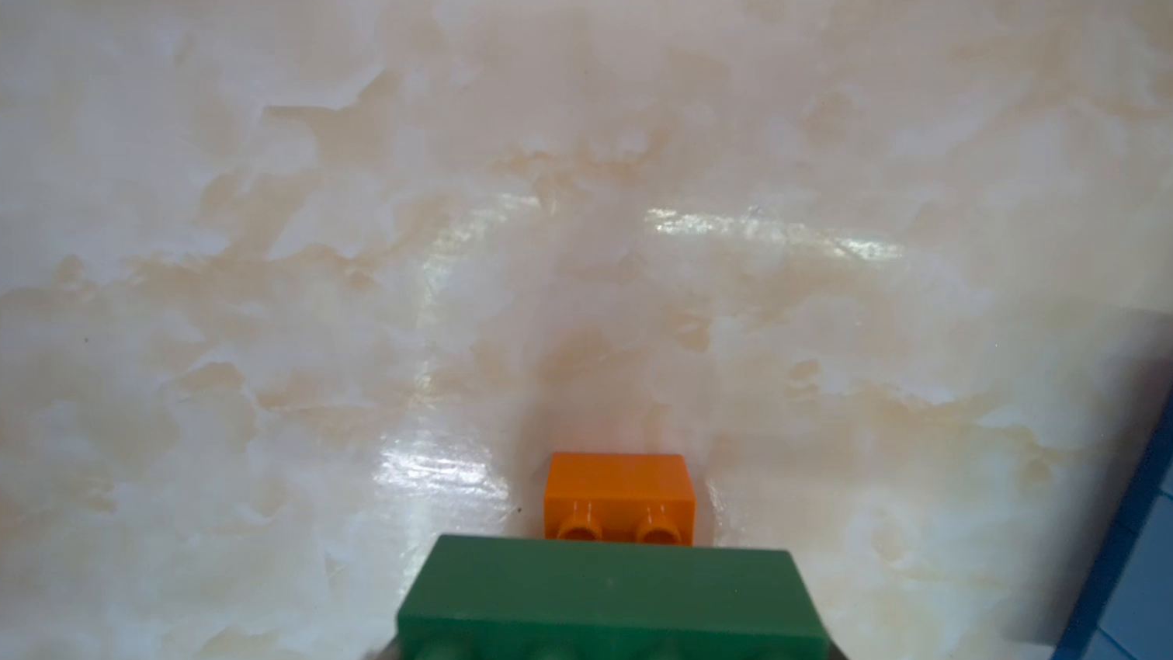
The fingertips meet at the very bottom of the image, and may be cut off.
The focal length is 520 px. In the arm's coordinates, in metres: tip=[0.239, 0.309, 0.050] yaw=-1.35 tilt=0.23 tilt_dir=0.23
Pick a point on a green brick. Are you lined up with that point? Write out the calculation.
Green brick: pixel (609, 632)
Going straight down, the gripper lands at: (601, 658)
Error right in the picture ~ 0.001 m
Error up in the picture ~ 0.023 m
Picture right, in the arm's axes = (cos(yaw), sin(yaw)) = (cos(-1.35), sin(-1.35)) = (0.219, -0.976)
Picture up, in the arm's axes = (-sin(yaw), cos(yaw)) = (0.976, 0.219)
Move = error right * picture right + error up * picture up = 0.001 * (0.219, -0.976) + 0.023 * (0.976, 0.219) = (0.023, 0.004) m
Target = tip + move = (0.239, 0.309) + (0.023, 0.004) = (0.262, 0.313) m
Length of the move = sqrt(0.023**2 + 0.004**2) = 0.023 m
Lined up (within 0.02 m)? 0.023 >= 0.02, so no
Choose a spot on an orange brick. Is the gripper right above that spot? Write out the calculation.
Orange brick: pixel (617, 491)
Going straight down, the gripper lands at: (601, 658)
Error right in the picture ~ 0.003 m
Error up in the picture ~ 0.021 m
Picture right, in the arm's axes = (cos(yaw), sin(yaw)) = (cos(-1.35), sin(-1.35)) = (0.219, -0.976)
Picture up, in the arm's axes = (-sin(yaw), cos(yaw)) = (0.976, 0.219)
Move = error right * picture right + error up * picture up = 0.003 * (0.219, -0.976) + 0.021 * (0.976, 0.219) = (0.021, 0.002) m
Target = tip + move = (0.239, 0.309) + (0.021, 0.002) = (0.260, 0.311) m
Length of the move = sqrt(0.021**2 + 0.002**2) = 0.021 m
Lined up (within 0.02 m)? 0.021 >= 0.02, so no
